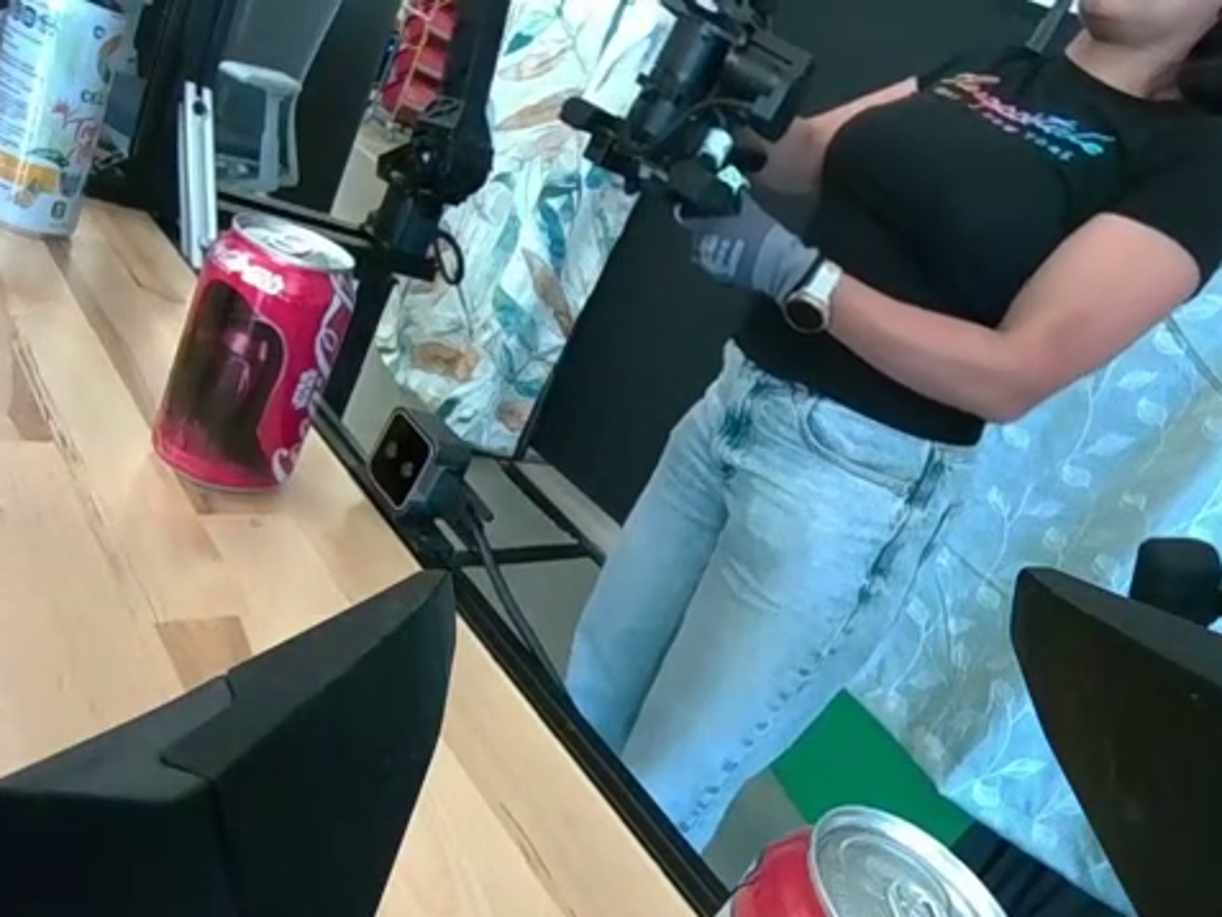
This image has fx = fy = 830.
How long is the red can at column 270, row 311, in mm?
Looks like 131 mm.
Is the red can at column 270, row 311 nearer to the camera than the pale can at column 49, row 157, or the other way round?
The red can, by the look of it.
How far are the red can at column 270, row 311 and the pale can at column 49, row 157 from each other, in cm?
Around 30.1 cm, point to point.
